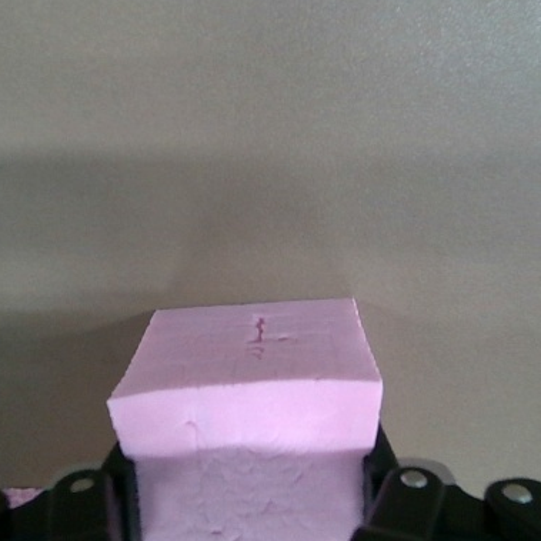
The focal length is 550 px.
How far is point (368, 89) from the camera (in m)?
0.163
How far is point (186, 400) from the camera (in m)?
0.120
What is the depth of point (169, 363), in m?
0.133
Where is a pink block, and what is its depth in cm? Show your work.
Position in the image: (243, 406)
Edges: (117, 433), (374, 433)
Size in the image = 374 - 117 = 257 px
True size ≈ 5.7 cm
Distance from the camera = focal length * true size / size in the image = 550 * 5.7 / 257 = 12.2 cm
